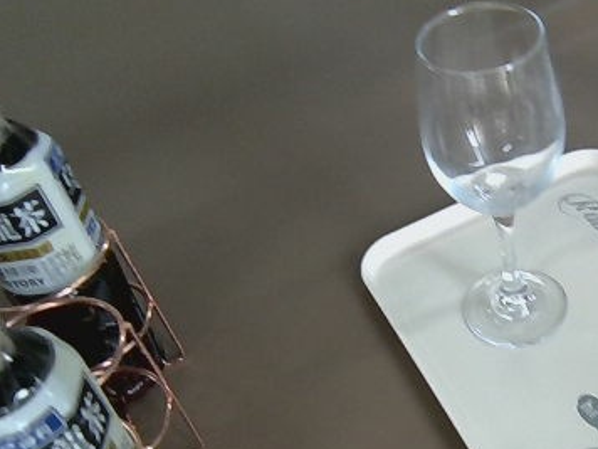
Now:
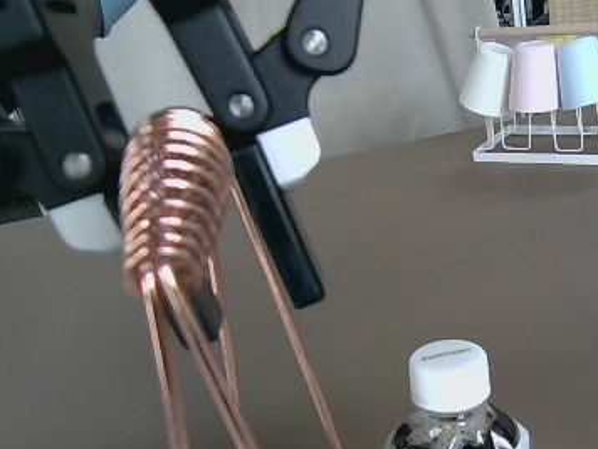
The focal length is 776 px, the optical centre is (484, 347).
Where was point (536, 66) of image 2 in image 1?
out of view
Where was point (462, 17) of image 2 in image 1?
out of view
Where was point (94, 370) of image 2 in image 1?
out of view
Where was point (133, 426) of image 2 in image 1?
out of view
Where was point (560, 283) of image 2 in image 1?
[234, 11]
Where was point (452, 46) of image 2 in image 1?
out of view
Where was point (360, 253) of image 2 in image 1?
out of view
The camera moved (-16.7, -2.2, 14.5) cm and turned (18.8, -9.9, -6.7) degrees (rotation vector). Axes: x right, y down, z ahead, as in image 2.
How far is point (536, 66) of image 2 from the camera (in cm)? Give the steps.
In image 1: out of view, so can't triangulate
Depth by eye: about 104.2 cm
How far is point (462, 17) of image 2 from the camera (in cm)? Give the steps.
In image 1: out of view, so can't triangulate
Depth by eye: about 178.2 cm
